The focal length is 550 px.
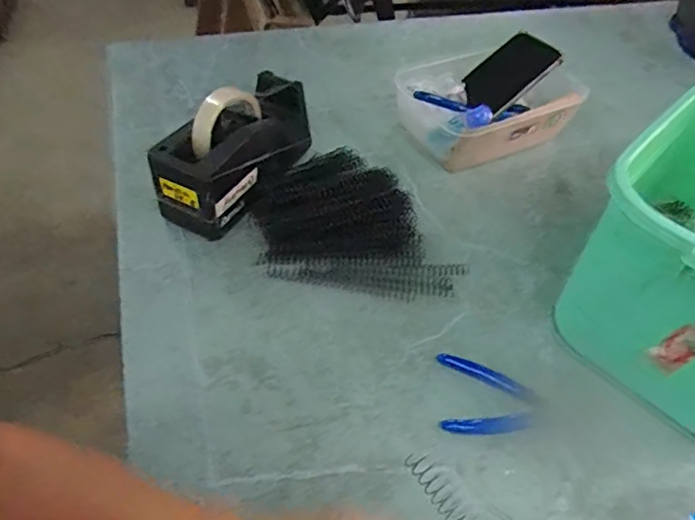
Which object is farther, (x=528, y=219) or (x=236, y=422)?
(x=528, y=219)

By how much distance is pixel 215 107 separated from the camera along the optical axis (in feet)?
1.897

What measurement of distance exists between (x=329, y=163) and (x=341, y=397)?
1.015ft

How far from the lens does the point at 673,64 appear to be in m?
0.938

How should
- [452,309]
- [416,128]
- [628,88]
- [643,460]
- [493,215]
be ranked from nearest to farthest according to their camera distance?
[643,460] < [452,309] < [493,215] < [416,128] < [628,88]

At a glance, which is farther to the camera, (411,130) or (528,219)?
(411,130)

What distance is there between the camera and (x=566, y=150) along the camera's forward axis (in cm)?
74.9

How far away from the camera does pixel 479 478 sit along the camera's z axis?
1.456ft

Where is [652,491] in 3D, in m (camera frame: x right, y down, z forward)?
(0.251, 0.191, 0.449)

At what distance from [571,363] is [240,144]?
0.408m

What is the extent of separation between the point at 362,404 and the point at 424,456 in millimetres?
68

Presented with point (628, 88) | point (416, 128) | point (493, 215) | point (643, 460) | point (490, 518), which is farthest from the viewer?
point (628, 88)

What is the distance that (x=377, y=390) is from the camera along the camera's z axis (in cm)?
49.1

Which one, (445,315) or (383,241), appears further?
(383,241)

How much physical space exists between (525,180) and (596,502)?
395mm

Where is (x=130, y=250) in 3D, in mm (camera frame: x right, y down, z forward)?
(-233, -11, 587)

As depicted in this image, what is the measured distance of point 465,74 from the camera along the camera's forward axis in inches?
31.11

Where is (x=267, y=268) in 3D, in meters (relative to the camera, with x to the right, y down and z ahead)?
(-0.085, 0.009, 0.579)

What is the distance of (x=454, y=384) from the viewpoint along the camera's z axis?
499 millimetres

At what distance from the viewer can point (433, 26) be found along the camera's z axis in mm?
1001

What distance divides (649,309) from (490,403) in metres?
0.155

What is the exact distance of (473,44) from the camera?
39.34 inches

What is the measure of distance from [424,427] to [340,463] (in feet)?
0.260
